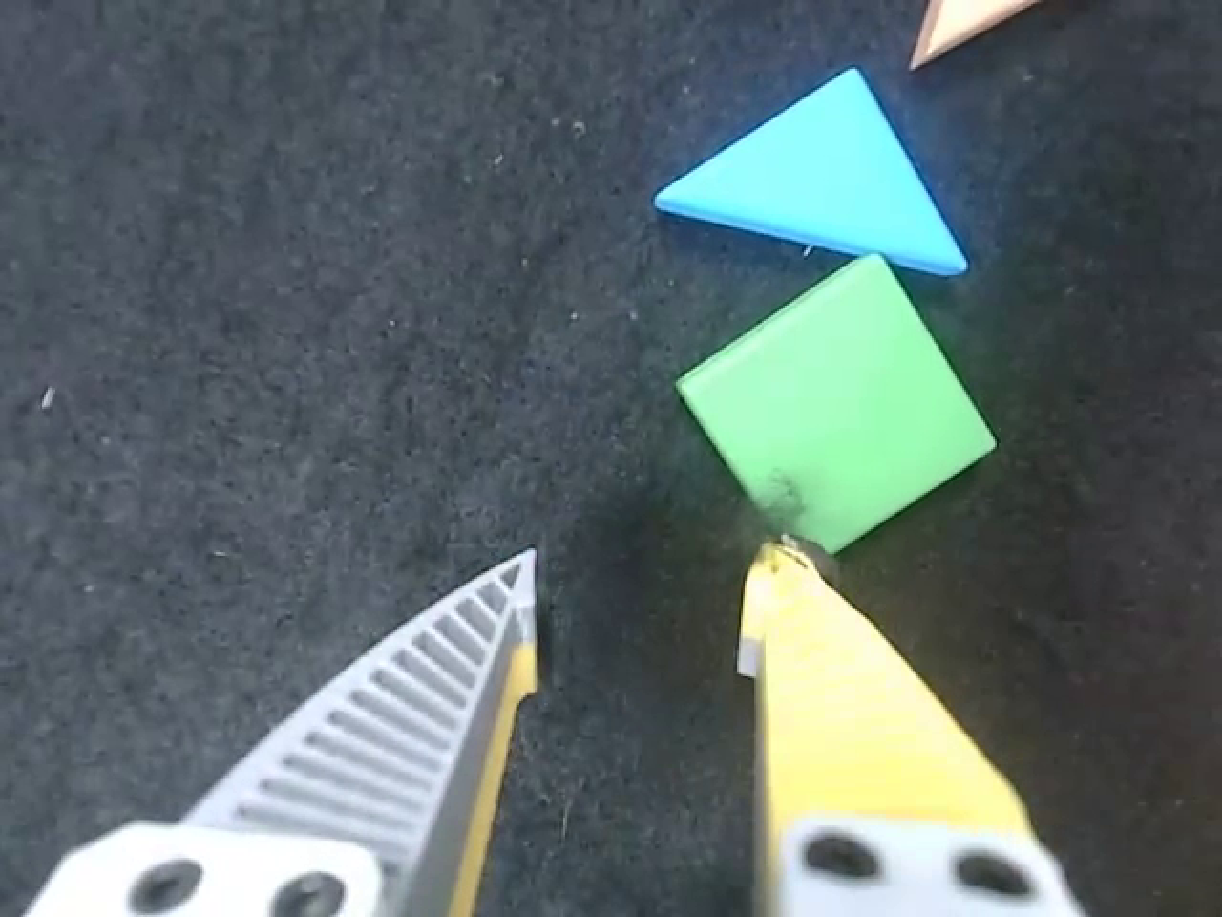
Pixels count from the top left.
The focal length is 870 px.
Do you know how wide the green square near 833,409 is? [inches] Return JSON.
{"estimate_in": 1.4}
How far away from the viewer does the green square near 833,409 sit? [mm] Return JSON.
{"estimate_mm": 130}
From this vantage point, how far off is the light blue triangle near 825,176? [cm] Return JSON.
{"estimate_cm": 12.8}
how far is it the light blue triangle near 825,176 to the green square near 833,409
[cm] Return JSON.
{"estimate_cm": 3.4}
